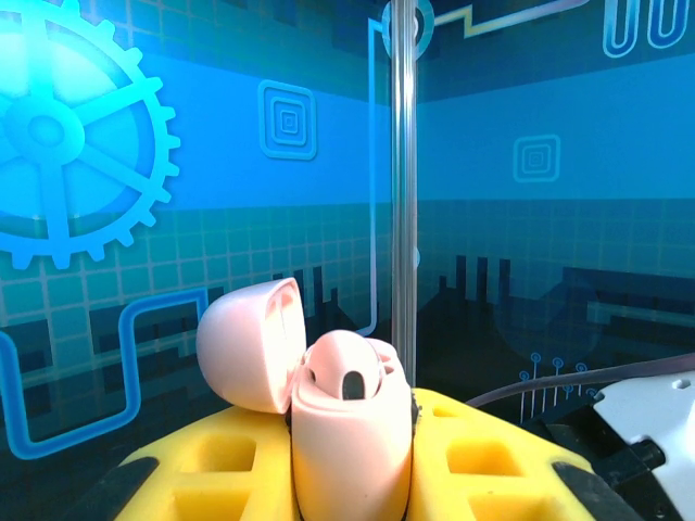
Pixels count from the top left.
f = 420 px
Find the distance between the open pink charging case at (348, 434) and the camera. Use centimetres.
Close to 6.6 centimetres.
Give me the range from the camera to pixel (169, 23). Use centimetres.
About 52.4 centimetres.
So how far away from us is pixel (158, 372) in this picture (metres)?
Around 0.546 metres.
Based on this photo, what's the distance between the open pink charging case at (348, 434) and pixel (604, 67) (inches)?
~29.2 inches
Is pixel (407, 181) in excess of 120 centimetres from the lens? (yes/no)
no
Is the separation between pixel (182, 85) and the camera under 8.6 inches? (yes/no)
no
